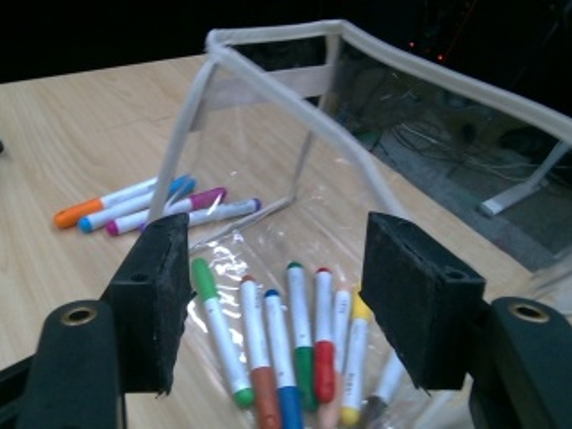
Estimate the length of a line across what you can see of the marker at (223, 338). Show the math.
Actual size ≈ 13.4 cm
Opposite edges: (196, 257), (247, 406)
Size in pixels = √((247 − 196)² + (406 − 257)²) = 157 px
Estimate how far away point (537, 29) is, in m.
1.534
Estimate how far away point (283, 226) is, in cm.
43.1
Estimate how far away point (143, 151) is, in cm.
48.2
